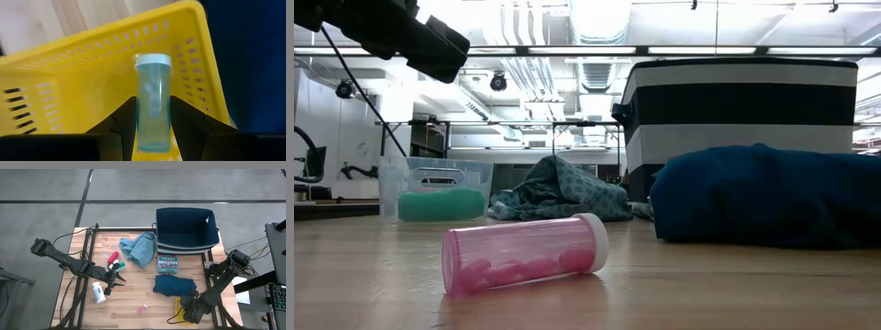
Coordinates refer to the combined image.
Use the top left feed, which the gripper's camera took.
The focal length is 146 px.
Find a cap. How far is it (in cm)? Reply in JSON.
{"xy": [153, 59], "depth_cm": 9.9}
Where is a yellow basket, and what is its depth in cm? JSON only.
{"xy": [67, 93], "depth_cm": 16.5}
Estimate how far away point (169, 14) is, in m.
0.10
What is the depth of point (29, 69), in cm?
12.7
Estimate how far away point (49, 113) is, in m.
0.14
